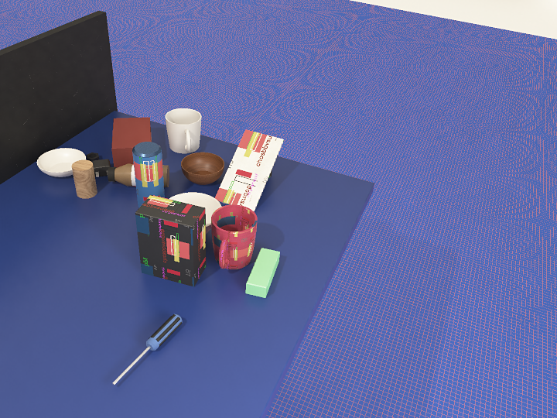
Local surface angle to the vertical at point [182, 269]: 0 degrees
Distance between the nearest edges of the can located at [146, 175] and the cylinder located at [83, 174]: 3.7 in
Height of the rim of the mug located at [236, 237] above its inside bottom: 3.4 in
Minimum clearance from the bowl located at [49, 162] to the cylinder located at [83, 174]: 1.3 in
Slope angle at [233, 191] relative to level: 31 degrees
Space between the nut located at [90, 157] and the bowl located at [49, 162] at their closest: 0.4 in
